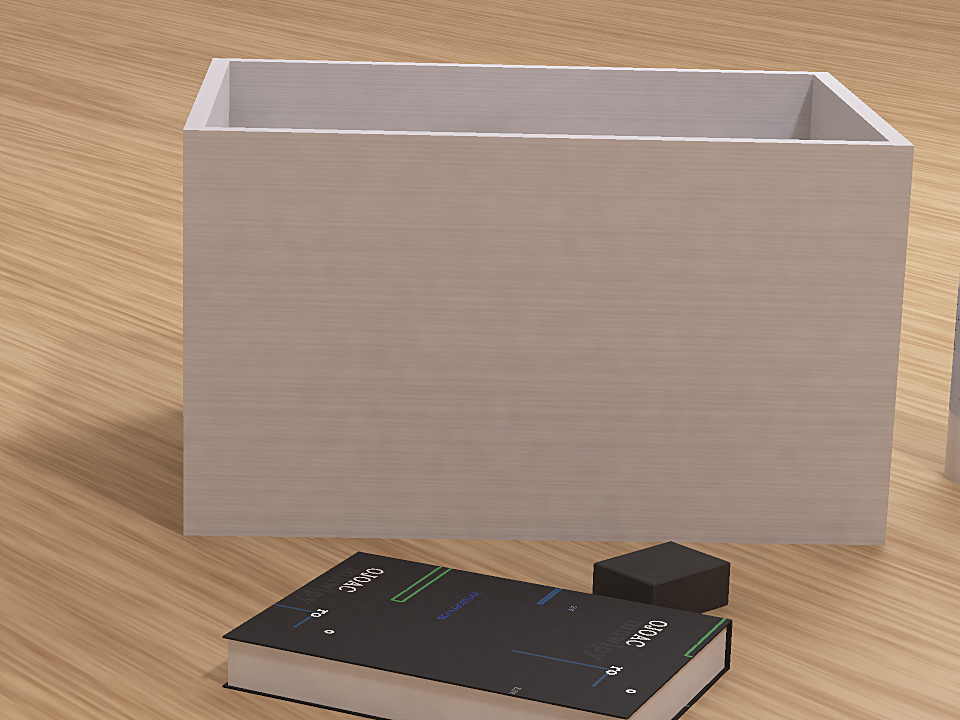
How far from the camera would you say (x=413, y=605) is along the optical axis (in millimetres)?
1205

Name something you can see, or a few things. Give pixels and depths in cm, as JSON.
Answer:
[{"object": "book", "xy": [473, 648], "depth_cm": 115.4}]

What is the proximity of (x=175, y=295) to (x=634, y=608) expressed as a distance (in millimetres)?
772

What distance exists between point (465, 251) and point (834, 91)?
0.29 m

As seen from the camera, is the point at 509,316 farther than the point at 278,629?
Yes

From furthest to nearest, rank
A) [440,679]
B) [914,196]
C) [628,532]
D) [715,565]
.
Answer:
[914,196] → [628,532] → [715,565] → [440,679]

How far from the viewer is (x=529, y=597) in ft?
4.00

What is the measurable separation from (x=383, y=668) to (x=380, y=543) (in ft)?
0.80

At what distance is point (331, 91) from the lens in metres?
1.56

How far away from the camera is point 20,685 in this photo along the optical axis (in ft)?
3.81

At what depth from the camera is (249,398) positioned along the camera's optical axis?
1.35 meters

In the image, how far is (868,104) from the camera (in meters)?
2.89

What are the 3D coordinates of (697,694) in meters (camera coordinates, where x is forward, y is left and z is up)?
(1.172, -0.100, -0.153)

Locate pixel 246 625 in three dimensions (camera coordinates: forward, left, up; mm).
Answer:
(1174, 107, -122)

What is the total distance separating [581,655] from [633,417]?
241 mm

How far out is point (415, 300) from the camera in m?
1.34

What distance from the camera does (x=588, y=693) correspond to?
1.11 m

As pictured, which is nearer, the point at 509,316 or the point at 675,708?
the point at 675,708
